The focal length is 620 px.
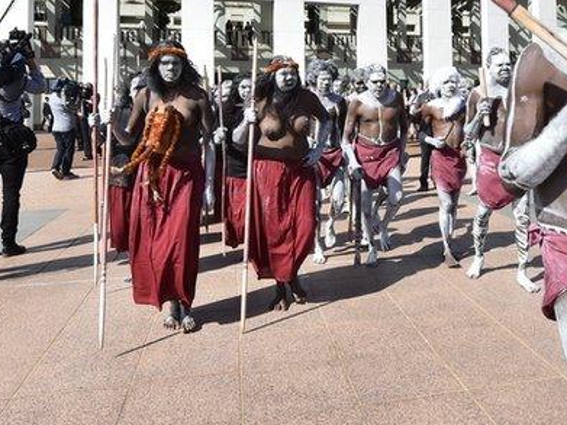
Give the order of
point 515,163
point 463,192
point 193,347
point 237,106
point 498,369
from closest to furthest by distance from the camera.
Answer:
point 515,163 < point 498,369 < point 193,347 < point 237,106 < point 463,192

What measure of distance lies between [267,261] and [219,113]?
1.78 meters

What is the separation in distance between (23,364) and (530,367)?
2.97 metres

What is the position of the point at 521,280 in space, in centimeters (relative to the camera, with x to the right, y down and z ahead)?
(196, 57, 484)

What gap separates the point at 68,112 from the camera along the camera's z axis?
12955mm

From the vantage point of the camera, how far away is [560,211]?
64.2 inches

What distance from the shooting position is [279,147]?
5.00 m

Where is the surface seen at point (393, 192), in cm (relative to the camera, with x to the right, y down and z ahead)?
(123, -23, 670)

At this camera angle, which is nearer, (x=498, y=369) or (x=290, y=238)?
(x=498, y=369)

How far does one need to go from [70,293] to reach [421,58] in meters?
26.9

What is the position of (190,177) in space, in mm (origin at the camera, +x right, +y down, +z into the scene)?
(-608, -254, 4565)

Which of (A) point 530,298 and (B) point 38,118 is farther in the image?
(B) point 38,118

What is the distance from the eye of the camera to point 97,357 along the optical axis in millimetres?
4144

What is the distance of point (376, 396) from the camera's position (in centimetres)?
317

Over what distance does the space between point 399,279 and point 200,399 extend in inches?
108

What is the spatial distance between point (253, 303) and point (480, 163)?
234cm

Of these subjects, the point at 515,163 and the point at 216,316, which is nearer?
the point at 515,163

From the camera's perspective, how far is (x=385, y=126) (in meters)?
6.36

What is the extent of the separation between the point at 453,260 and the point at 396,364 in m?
2.62

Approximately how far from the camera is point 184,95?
15.3 ft

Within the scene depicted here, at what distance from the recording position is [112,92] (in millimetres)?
5175

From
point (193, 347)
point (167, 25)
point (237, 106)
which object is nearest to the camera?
point (193, 347)

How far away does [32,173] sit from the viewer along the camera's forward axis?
15063 millimetres
